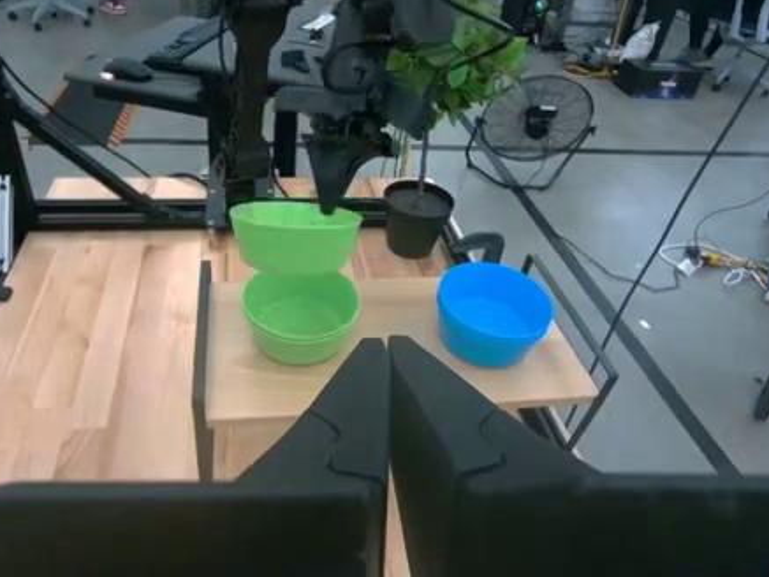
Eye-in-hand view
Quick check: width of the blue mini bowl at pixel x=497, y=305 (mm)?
114 millimetres
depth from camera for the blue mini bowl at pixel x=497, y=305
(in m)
Maybe 0.629 metres.
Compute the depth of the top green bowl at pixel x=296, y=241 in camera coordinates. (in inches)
About 21.3 inches.
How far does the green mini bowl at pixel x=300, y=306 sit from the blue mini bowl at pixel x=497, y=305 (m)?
approx 0.217 metres
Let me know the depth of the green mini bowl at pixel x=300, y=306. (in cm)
The camera is 62.4 centimetres from the green mini bowl at pixel x=300, y=306.
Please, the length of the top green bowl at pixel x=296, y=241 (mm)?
close to 116 millimetres
